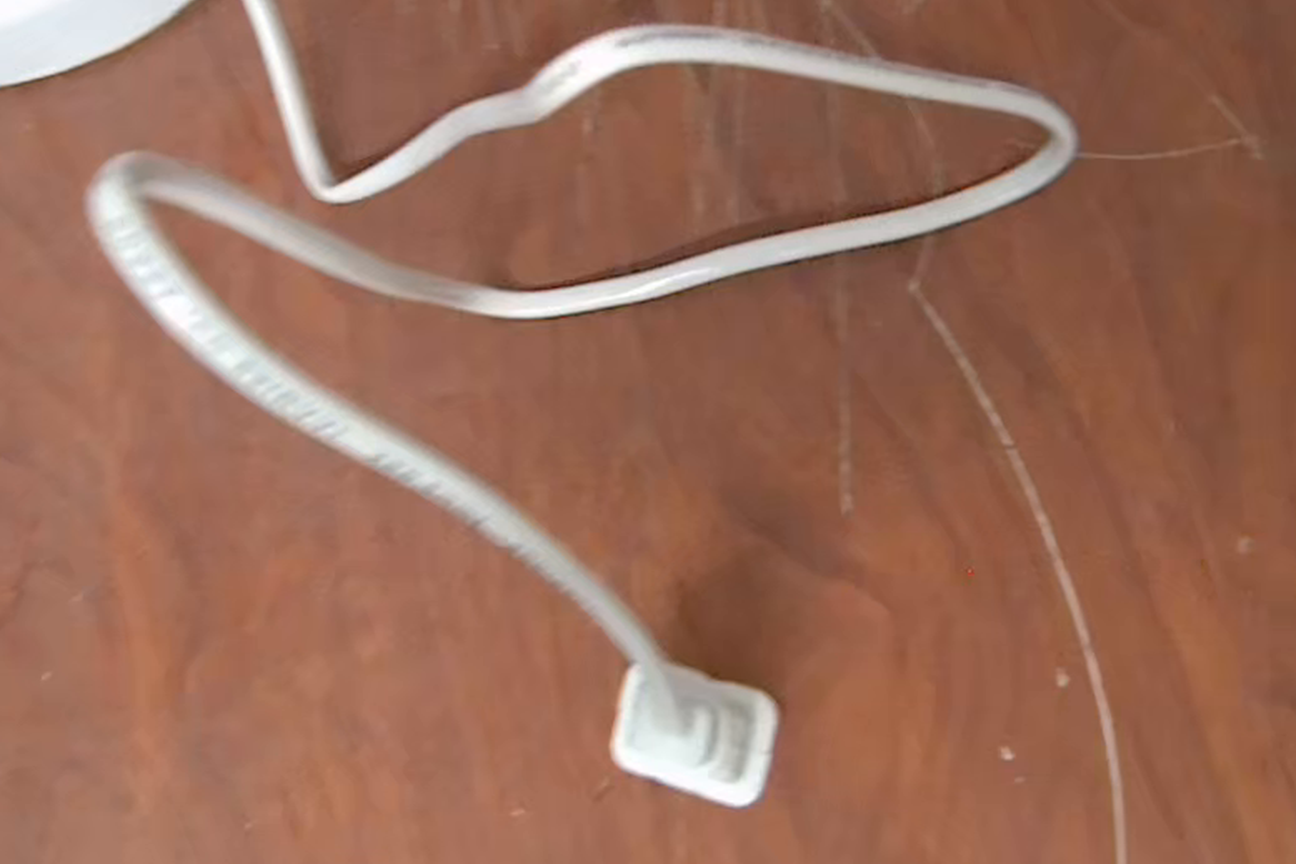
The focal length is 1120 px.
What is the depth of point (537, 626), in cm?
22.7
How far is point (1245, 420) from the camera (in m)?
0.202
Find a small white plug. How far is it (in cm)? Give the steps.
Pixel: (695, 748)
Edge pixels: (619, 708), (772, 758)
Span in the image = √((772 − 619)² + (758 − 708)²) = 161 px
Actual span ≈ 3.1 cm
Depth = focal length × actual span / span in the image = 1120 × 3.1 / 161 = 21.6 cm
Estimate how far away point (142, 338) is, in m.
0.263
